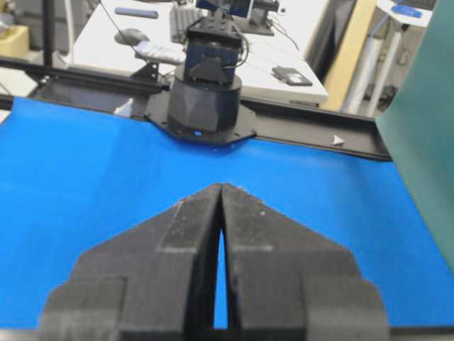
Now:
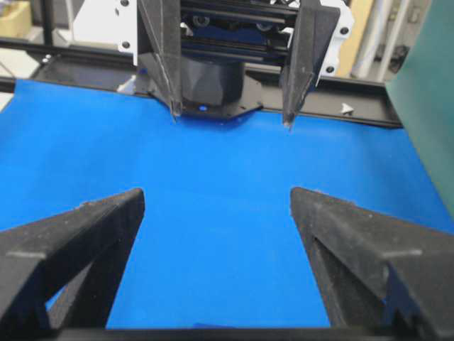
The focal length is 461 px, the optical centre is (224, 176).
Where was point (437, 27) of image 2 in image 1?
[425, 66]
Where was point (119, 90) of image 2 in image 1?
[116, 112]
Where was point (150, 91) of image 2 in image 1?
[146, 115]
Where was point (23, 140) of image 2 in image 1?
[18, 155]
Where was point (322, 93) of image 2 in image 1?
[313, 125]
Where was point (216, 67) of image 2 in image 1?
[212, 94]
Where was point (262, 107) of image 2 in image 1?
[255, 135]
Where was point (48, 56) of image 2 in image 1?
[46, 77]
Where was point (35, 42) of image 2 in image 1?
[34, 62]
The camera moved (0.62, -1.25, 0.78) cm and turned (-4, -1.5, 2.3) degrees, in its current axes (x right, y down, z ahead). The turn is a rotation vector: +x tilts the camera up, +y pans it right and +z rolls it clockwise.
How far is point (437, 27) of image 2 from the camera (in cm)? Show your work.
In image 1: (425, 66)
Lens distortion: small
Without the rotation = (425, 66) rotated by (4, 1.5, -2.3) degrees = (438, 21)
Shift in y = 21 - 27 = -6 px, too small to triangulate
Depth: about 79.0 cm
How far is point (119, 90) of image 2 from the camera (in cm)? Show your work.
In image 1: (116, 112)
Lens distortion: small
Without the rotation = (116, 112) rotated by (4, 1.5, -2.3) degrees = (124, 84)
Shift in y = 84 - 90 = -6 px, too small to triangulate
Depth: about 77.4 cm
